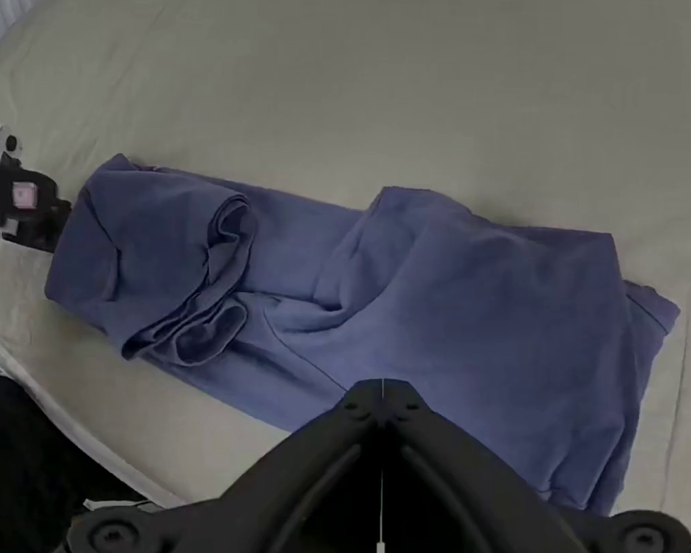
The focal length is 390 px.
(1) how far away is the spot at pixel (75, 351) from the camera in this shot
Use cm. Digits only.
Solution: 28.3
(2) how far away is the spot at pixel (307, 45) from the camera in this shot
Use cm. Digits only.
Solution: 34.7
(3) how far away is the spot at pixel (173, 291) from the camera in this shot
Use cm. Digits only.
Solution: 25.1
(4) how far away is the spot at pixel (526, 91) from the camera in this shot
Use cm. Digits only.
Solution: 27.6
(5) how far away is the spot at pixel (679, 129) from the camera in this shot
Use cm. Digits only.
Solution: 23.2
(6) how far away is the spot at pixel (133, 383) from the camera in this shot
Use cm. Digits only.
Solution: 26.3
